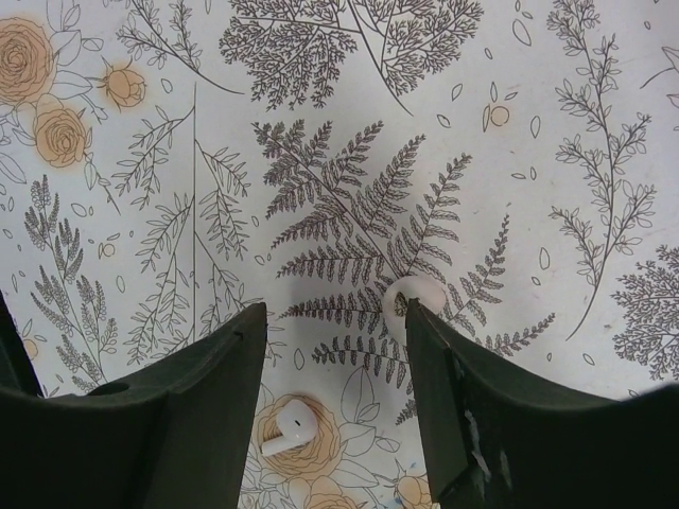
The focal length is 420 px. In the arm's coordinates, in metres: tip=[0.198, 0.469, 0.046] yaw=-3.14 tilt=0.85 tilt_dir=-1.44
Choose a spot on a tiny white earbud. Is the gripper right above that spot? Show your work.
Tiny white earbud: at (295, 419)
Going straight down, the gripper lands at: (346, 302)
Offset right in the image ≈ -0.020 m
Offset up in the image ≈ -0.048 m
Image right, in the arm's axes = (cos(yaw), sin(yaw)) = (cos(-3.14), sin(-3.14)) = (-1.000, -0.002)
Image up, in the arm's axes = (-sin(yaw), cos(yaw)) = (0.002, -1.000)
Move = offset right · image right + offset up · image up = -0.020 · (-1.000, -0.002) + (-0.048) · (0.002, -1.000) = (0.020, 0.048) m
Goal = tip + move = (0.198, 0.469) + (0.020, 0.048) = (0.218, 0.517) m
Distance to move = √(0.020² + 0.048²) = 0.052 m
Lined up (within 0.02 m)? 0.052 ≥ 0.02, so no
